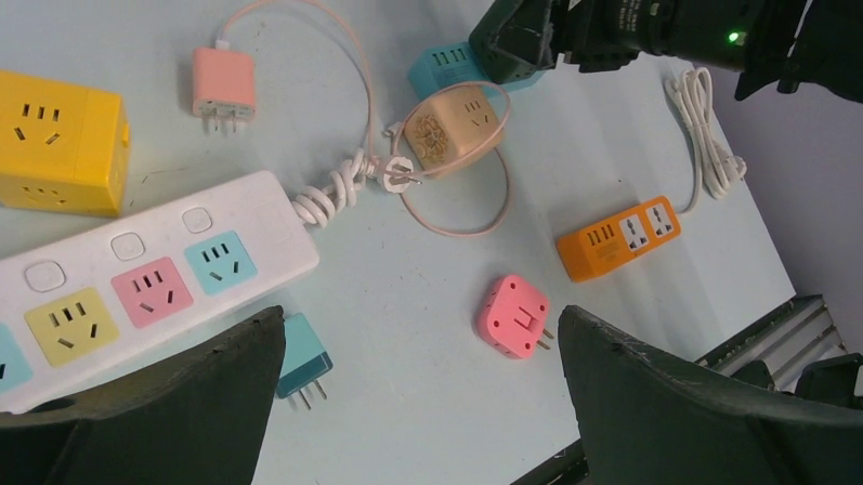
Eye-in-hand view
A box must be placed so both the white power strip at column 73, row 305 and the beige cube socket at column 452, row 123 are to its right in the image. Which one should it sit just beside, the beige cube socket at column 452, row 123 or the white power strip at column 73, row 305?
the white power strip
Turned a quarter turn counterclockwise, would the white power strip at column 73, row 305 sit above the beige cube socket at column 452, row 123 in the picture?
no
